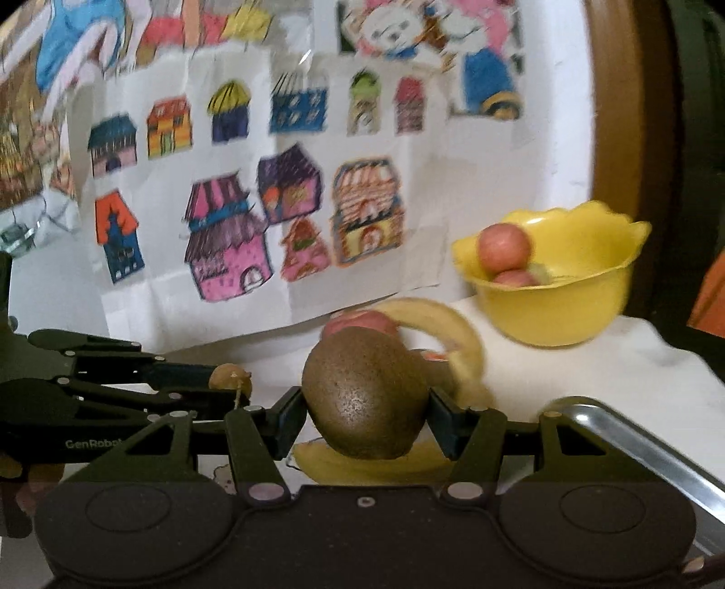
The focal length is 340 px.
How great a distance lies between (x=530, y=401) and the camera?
0.264 m

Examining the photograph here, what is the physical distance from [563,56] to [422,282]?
407mm

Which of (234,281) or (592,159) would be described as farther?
(592,159)

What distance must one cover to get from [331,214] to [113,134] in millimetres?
216

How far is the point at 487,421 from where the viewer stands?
87 mm

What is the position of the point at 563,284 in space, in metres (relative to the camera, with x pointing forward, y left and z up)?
(0.233, -0.154, 0.022)

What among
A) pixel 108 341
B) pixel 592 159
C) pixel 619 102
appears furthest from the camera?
pixel 592 159

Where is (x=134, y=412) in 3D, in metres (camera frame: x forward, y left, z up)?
(0.113, 0.097, -0.041)

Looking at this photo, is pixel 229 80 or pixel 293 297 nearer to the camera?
pixel 229 80

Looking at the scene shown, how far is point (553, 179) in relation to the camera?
0.426 meters

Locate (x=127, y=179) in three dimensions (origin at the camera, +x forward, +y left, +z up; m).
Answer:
(0.213, 0.198, 0.111)

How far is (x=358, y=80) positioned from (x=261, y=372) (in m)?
0.295

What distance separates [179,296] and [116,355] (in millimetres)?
121

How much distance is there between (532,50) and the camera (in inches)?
12.45

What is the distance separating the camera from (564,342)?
0.291m

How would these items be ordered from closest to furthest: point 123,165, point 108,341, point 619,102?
1. point 108,341
2. point 123,165
3. point 619,102

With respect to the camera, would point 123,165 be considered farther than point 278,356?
No

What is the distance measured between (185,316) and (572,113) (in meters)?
0.549

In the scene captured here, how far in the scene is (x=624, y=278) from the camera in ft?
0.784

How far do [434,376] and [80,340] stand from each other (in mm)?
250

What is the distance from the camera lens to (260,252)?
0.289m

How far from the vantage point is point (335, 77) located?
0.823 feet

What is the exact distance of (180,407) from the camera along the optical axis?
13.9 cm
